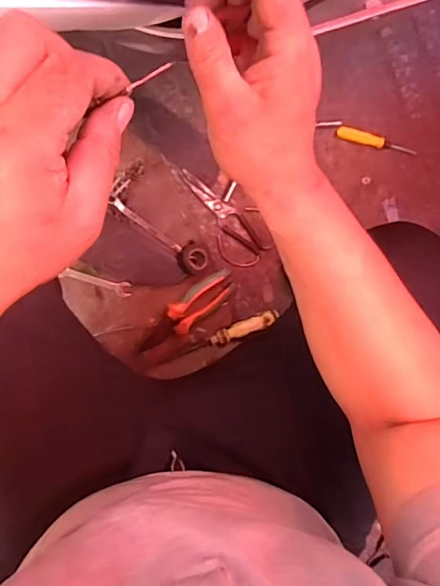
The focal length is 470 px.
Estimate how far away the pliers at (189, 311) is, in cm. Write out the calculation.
Edge pixels: (136, 350), (231, 275)
Real size parallel to the image plane ≈ 21.2 cm
Apparent size = √((231 - 136)² + (350 - 275)²) = 121 px
Distance from the camera = focal length × real size / apparent size = 470 × 21.2 / 121 = 82.3 cm
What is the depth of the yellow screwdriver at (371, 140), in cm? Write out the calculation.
Edge pixels: (335, 131), (416, 153)
Real size parallel to the image plane ≈ 14.6 cm
Apparent size = √((416 - 335)² + (153 - 131)²) = 84 px
Distance from the camera = focal length × real size / apparent size = 470 × 14.6 / 84 = 81.7 cm
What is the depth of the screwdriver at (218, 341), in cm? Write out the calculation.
Edge pixels: (157, 364), (279, 315)
Real size parallel to the image plane ≈ 23.3 cm
Apparent size = √((279 - 157)² + (364 - 315)²) = 131 px
Distance from the camera = focal length × real size / apparent size = 470 × 23.3 / 131 = 83.6 cm
